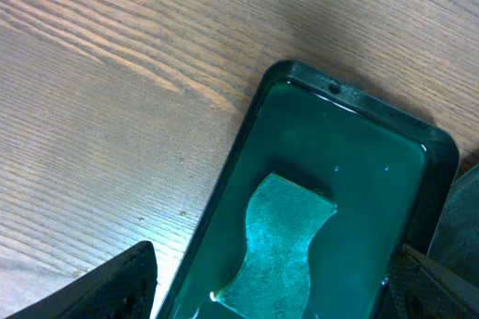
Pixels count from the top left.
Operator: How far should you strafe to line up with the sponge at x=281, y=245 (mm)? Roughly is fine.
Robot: 7 millimetres to the right
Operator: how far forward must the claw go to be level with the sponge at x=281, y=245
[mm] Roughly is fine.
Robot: 118 millimetres
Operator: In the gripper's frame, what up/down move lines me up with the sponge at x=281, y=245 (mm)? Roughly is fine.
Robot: 105 millimetres down
